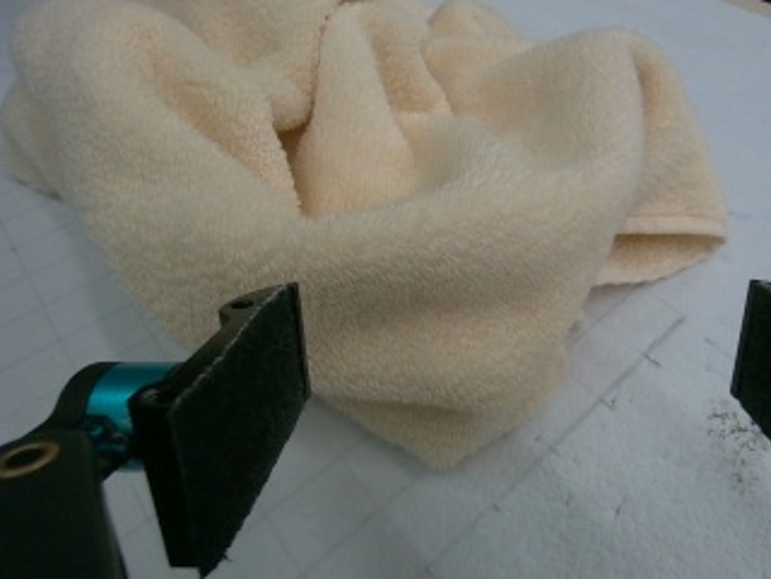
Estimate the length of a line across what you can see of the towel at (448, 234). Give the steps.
Real size ≈ 20.3 cm
Opposite edges: (90, 234), (724, 234)
Size in the image = 724 − 90 = 634 px
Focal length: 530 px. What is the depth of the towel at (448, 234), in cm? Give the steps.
Depth = focal length × real size / size in the image = 530 × 20.3 / 634 = 17.0 cm
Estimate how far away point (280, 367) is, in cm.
8.7
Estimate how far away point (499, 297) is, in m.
0.132
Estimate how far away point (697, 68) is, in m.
0.300
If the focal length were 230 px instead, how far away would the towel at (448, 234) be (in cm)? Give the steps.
Depth = focal length × real size / size in the image = 230 × 20.3 / 634 = 7.4 cm
